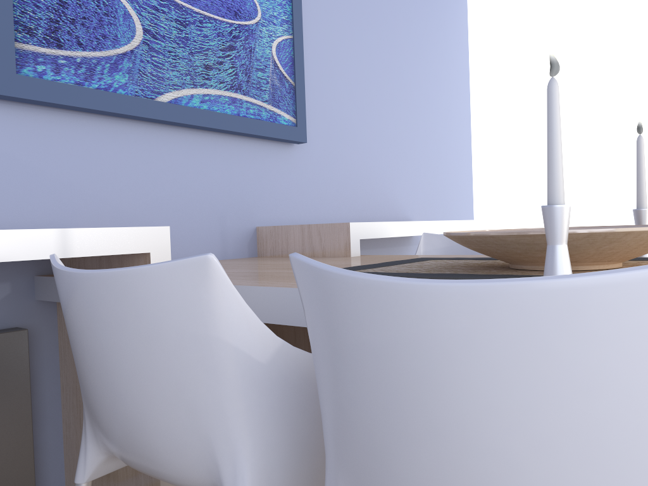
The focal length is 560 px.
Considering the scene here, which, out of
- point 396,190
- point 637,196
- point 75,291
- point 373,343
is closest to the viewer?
point 373,343

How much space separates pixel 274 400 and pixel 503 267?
65 cm

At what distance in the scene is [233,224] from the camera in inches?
85.1

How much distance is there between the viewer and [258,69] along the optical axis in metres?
2.19

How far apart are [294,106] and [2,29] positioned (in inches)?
45.3

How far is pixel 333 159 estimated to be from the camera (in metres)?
2.68

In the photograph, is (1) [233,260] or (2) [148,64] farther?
(1) [233,260]

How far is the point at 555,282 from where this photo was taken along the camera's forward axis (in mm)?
430

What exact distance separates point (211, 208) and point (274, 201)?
350mm

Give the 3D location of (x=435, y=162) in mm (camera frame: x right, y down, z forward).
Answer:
(701, -507, 3524)

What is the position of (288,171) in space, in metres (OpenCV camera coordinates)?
(-0.15, -0.31, 2.42)

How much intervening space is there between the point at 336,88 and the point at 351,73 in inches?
6.6

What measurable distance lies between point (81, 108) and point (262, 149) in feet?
2.65

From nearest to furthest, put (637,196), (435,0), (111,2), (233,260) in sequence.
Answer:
1. (637,196)
2. (111,2)
3. (233,260)
4. (435,0)

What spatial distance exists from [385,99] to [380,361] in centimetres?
268

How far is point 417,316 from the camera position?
0.50 m

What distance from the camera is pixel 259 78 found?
2.19 metres

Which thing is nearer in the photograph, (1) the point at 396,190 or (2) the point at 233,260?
(2) the point at 233,260

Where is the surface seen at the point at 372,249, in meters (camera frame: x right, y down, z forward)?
(0.25, 0.03, 2.93)

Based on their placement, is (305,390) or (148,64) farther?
(148,64)

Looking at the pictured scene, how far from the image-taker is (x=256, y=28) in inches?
85.8

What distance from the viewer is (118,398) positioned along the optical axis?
33.7 inches

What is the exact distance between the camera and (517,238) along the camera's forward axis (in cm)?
101
